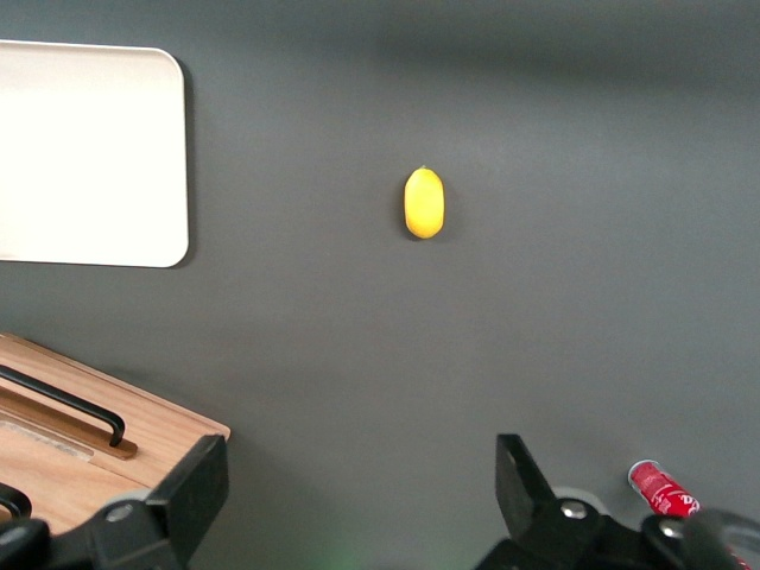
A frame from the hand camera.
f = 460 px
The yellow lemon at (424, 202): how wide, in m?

That'd be about 0.05 m.

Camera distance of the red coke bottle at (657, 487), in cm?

The depth is 60 cm.

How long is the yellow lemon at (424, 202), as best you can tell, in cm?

It's about 9 cm long.

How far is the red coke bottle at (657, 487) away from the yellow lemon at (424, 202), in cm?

Straight line: 49 cm.

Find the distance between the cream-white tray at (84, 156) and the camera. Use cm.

Close to 57 cm.

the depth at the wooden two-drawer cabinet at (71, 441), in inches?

Somewhere near 19 in.

